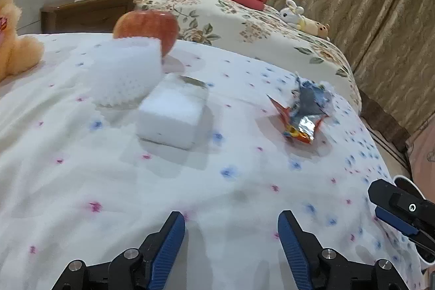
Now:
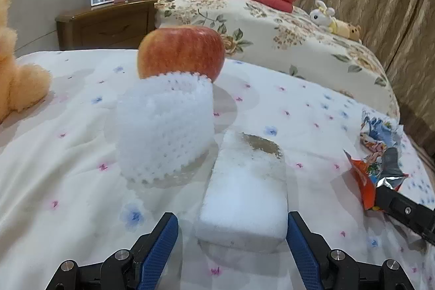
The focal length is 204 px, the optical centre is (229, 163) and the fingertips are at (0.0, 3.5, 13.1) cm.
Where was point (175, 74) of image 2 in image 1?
[137, 37]
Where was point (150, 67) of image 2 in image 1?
[121, 36]
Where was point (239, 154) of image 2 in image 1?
[173, 83]
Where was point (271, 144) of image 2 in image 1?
[200, 81]
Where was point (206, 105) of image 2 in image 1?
[155, 56]
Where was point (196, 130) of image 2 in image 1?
[147, 72]
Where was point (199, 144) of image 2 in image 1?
[148, 83]
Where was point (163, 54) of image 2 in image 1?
[131, 27]
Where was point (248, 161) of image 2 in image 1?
[179, 87]
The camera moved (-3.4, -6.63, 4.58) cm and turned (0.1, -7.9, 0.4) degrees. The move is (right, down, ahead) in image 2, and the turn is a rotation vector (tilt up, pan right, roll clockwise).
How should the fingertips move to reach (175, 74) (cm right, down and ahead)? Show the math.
Same point in image 1: (137, 37)
Lens distortion: too large to triangulate
Depth by eye ≈ 13.4 cm
Right of the camera ≈ -3.9 cm
Down from the camera ≈ -6.4 cm
From the fingertips = (right, down, depth) − fingertips = (-3.9, -6.4, 13.4) − (0.0, 3.5, 13.1) = (-3.9, -9.9, 0.3) cm
Between the fingers? no
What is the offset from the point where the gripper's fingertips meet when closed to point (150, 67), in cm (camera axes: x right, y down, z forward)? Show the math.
Same point in image 1: (121, 36)
Lens distortion: too large to triangulate
Depth by eye ≈ 15.6 cm
Right of the camera ≈ -7.0 cm
Down from the camera ≈ -8.4 cm
From the fingertips = (right, down, depth) − fingertips = (-7.0, -8.4, 15.6) − (0.0, 3.5, 13.1) = (-7.0, -11.9, 2.5) cm
Between the fingers? no
